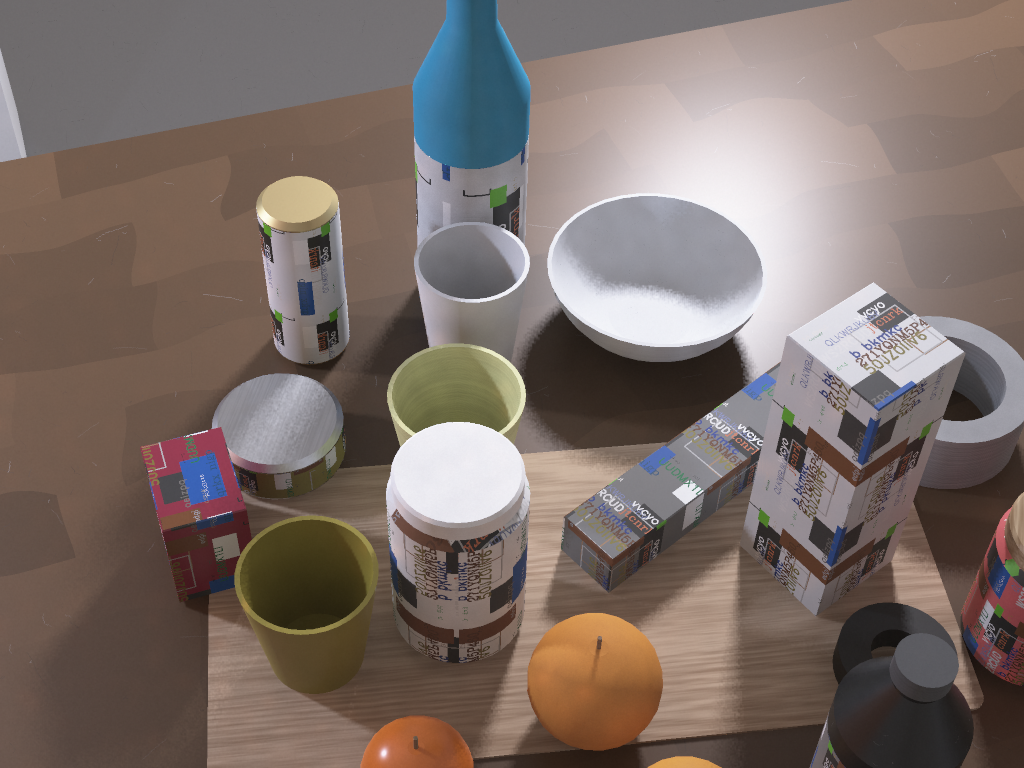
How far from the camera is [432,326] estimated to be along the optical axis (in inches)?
40.28

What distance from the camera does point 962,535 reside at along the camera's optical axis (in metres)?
1.003

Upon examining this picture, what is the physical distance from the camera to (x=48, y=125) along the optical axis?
2411mm

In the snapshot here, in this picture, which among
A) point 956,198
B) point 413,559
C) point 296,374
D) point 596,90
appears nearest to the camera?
point 413,559

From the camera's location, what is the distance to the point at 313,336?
3.483 ft

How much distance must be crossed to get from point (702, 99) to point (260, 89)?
1.333m

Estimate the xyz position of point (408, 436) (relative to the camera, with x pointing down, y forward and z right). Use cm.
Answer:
(3.2, 93.8, -6.2)

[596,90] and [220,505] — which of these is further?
[596,90]

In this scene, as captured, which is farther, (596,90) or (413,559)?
(596,90)

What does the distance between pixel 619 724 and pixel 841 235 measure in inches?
19.32

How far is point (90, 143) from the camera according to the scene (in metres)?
2.385

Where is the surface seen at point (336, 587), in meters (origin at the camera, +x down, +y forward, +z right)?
(0.121, 0.927, -0.105)

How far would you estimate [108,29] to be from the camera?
2.578 m

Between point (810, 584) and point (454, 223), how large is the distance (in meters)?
0.331

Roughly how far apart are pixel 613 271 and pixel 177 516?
1.292 feet

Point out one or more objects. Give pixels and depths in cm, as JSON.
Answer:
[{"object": "jar", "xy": [458, 541], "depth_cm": 83.8}, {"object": "can", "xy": [304, 269], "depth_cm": 101.4}]

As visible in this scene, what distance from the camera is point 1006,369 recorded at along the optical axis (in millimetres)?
1032

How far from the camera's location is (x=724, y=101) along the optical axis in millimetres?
1293
